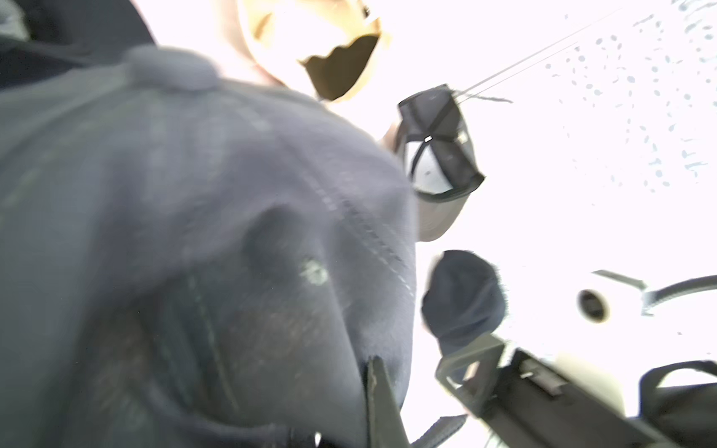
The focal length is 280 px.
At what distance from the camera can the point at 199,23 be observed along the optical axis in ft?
1.014

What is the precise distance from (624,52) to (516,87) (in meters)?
0.194

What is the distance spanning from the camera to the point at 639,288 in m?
0.177

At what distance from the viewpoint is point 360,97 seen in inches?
15.98

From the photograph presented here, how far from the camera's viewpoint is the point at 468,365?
8.83 inches

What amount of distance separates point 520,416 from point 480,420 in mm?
33

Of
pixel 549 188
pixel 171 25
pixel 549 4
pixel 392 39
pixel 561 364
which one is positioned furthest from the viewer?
pixel 549 188

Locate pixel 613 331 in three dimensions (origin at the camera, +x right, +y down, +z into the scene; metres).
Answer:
(0.170, 0.067, 0.188)

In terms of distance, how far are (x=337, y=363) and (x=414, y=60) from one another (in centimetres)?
63.0

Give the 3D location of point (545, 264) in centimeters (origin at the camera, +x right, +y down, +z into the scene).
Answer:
(42.4, 8.5, 63.8)

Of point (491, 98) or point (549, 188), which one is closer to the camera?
point (549, 188)

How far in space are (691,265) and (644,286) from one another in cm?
50.5

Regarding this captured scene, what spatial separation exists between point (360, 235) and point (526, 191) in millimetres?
689

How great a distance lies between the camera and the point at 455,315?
1.593 feet

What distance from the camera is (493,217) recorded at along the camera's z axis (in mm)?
710

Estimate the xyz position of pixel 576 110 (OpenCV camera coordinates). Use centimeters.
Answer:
(46.8, -22.7, 59.2)

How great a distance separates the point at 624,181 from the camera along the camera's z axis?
0.544 metres

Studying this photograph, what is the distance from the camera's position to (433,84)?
0.688 m

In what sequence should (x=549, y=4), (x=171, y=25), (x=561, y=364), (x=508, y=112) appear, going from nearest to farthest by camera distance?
1. (x=561, y=364)
2. (x=171, y=25)
3. (x=549, y=4)
4. (x=508, y=112)

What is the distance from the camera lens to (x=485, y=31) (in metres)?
0.539

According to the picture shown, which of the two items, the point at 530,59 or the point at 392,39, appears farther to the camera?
the point at 530,59

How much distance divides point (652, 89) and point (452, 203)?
1.392ft

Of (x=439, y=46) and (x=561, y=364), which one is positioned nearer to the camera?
(x=561, y=364)
